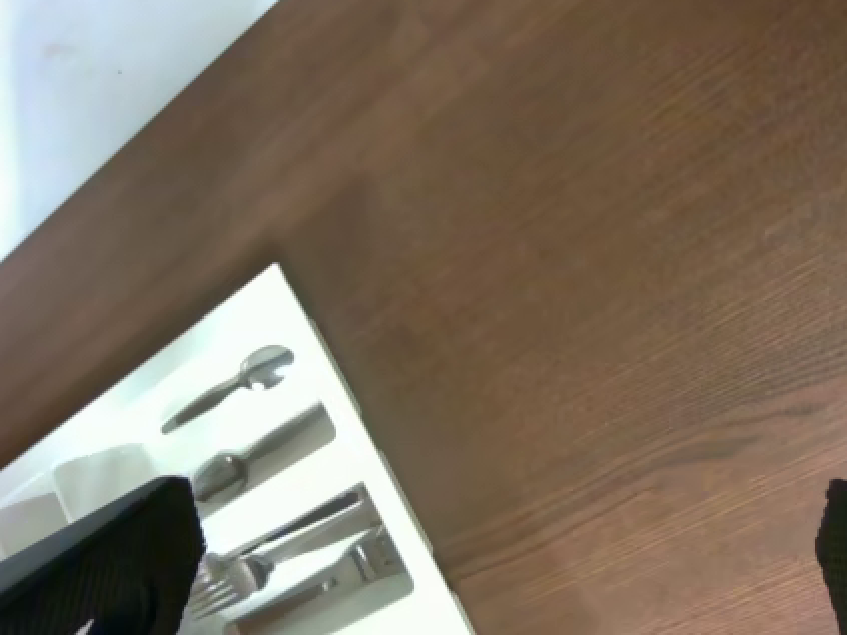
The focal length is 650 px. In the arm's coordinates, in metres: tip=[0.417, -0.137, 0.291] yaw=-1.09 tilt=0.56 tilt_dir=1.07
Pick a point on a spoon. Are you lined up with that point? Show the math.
Spoon: pixel (261, 371)
Spot straight below the gripper: (673, 346)
Gap right in the picture ≈ -0.285 m
Gap up in the picture ≈ -0.028 m
Picture right, in the arm's axes = (cos(yaw), sin(yaw)) = (cos(-1.09), sin(-1.09)) = (0.462, -0.887)
Picture up, in the arm's axes = (-sin(yaw), cos(yaw)) = (0.887, 0.462)
Move = gap right · picture right + gap up · picture up = -0.285 · (0.462, -0.887) + (-0.028) · (0.887, 0.462) = (-0.157, 0.240) m
New position = tip + move = (0.417, -0.137) + (-0.157, 0.240) = (0.260, 0.103) m
Distance to move = √((-0.157)² + 0.240²) = 0.287 m
Lined up (within 0.02 m)? 0.287 ≥ 0.02, so no
